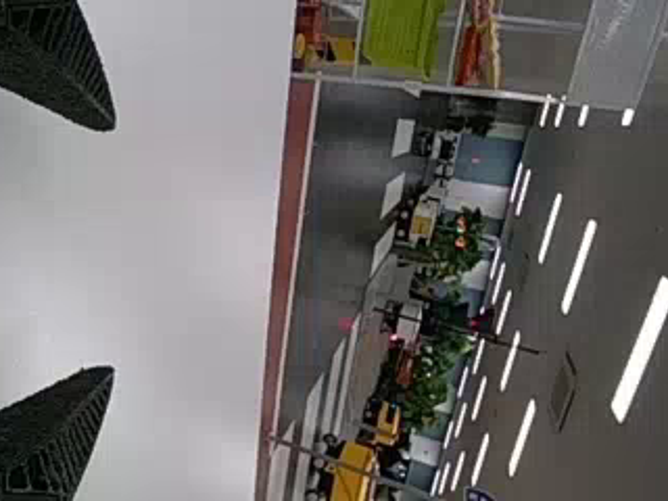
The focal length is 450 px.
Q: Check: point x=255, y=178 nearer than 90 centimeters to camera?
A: Yes.
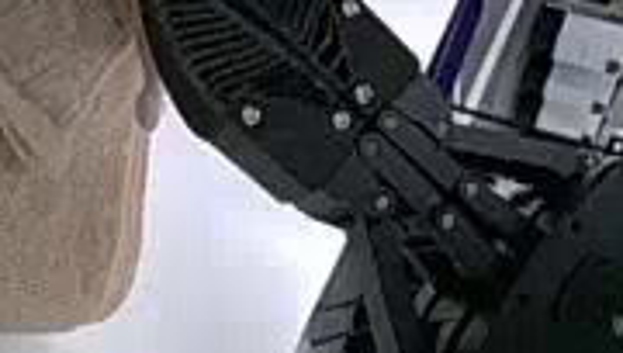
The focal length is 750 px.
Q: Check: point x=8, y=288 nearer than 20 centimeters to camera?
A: No.
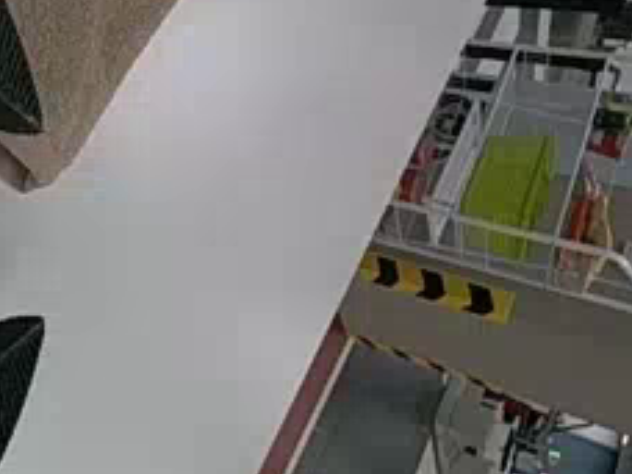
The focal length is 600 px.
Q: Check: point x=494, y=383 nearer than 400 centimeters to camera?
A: Yes.
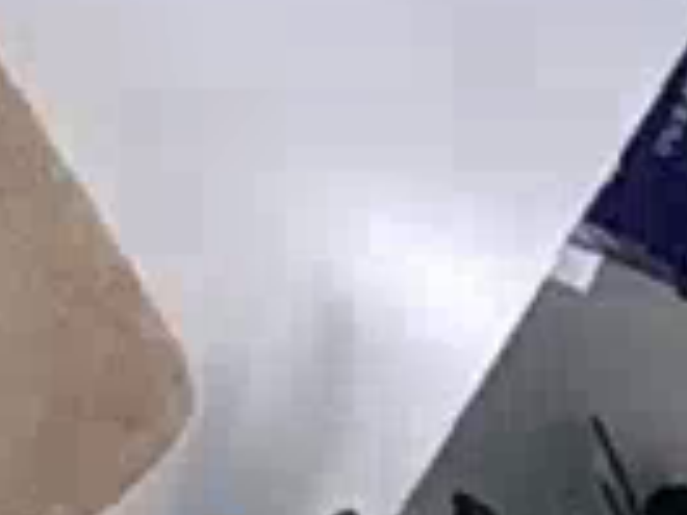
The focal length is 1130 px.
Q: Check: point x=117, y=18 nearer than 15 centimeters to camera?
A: No.
